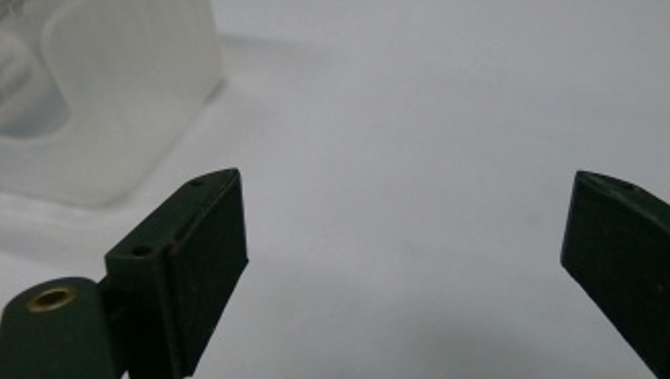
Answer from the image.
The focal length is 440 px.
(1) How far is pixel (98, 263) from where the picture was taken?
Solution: About 8.1 inches from the camera.
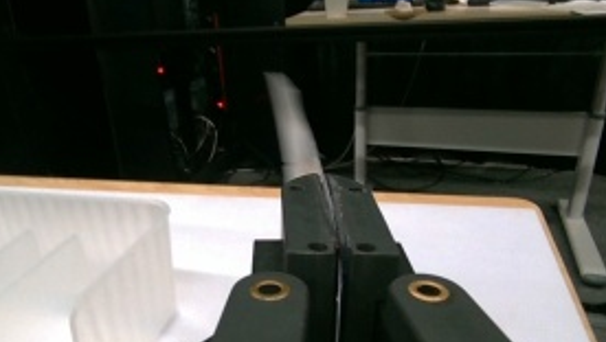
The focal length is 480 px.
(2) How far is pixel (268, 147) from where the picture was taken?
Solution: About 77.9 inches from the camera.
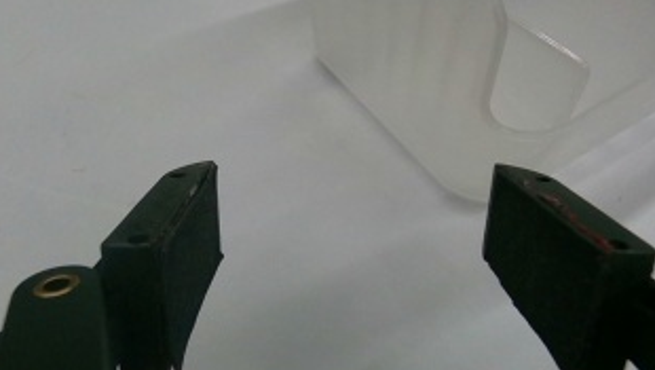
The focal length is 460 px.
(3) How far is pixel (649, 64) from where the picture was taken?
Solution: About 7.1 inches from the camera.
